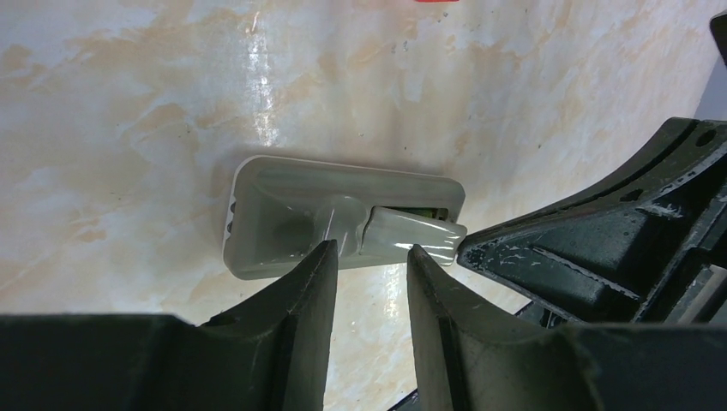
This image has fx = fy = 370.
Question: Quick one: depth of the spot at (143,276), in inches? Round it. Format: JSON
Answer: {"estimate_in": 5}

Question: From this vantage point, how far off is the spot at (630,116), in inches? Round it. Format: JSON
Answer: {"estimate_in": 15}

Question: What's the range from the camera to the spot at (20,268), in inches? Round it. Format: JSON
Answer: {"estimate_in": 4}

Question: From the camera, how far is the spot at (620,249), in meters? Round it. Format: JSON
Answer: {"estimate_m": 0.17}

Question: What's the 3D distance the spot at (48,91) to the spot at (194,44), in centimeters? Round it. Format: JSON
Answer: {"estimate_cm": 4}

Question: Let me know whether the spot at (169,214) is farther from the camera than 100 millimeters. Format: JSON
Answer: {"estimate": true}

